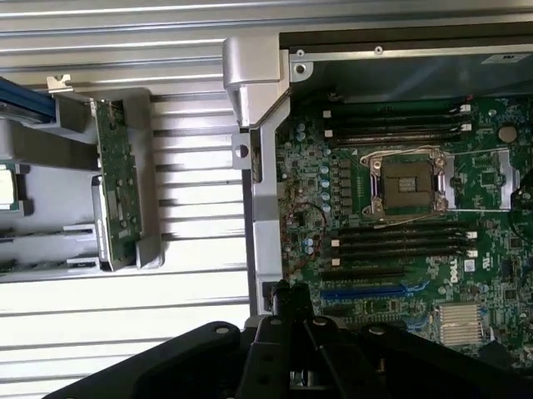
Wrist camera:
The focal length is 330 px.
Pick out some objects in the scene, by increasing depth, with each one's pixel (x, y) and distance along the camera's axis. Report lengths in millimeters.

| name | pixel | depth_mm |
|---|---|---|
| open metal computer case | [266, 76] | 208 |
| blue plastic part | [40, 96] | 312 |
| green circuit board card | [120, 194] | 318 |
| blue plastic part | [397, 290] | 358 |
| green computer motherboard | [402, 214] | 359 |
| silver heatsink | [460, 324] | 359 |
| blue plastic part | [412, 325] | 361 |
| gray plastic tray | [57, 240] | 366 |

